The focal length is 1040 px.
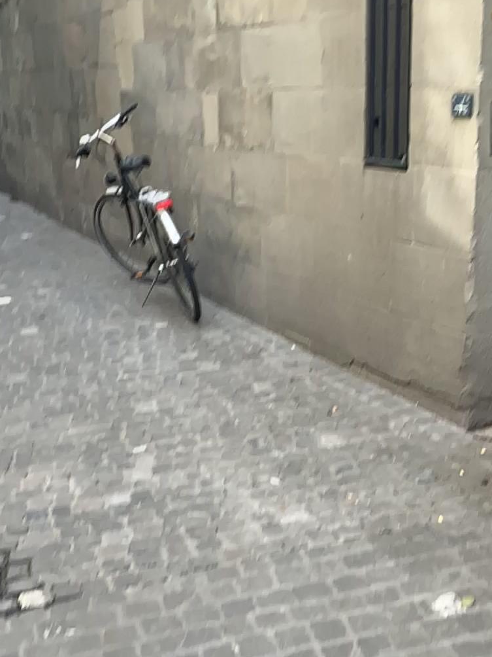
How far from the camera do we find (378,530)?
128 inches

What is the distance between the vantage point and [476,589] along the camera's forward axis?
2.84 meters

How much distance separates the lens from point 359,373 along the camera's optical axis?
15.9ft

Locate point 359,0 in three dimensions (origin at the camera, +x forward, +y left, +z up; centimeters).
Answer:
(444, -47, 135)

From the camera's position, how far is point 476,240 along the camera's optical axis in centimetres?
386

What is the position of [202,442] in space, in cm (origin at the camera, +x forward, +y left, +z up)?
(415, 17, -45)

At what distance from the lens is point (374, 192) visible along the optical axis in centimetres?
445

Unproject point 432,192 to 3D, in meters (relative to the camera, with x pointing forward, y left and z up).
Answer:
(4.05, -0.72, 0.52)

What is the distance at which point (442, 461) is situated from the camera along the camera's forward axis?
3.76 m

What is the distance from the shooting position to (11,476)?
397cm

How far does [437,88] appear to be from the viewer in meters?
3.97

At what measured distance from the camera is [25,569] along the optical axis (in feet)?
10.5
